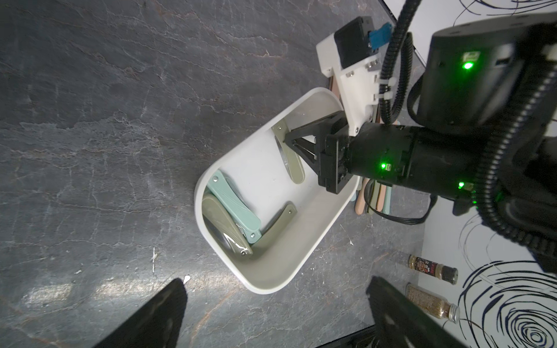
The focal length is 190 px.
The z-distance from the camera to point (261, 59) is 279 millimetres.
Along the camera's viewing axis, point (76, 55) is 173 millimetres out.
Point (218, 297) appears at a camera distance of 255 millimetres.
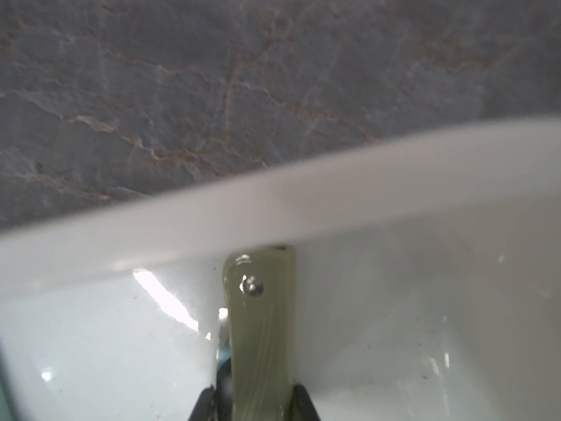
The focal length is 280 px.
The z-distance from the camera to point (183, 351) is 98 millimetres.
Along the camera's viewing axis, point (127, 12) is 78 millimetres out.
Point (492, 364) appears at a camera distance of 103 millimetres.
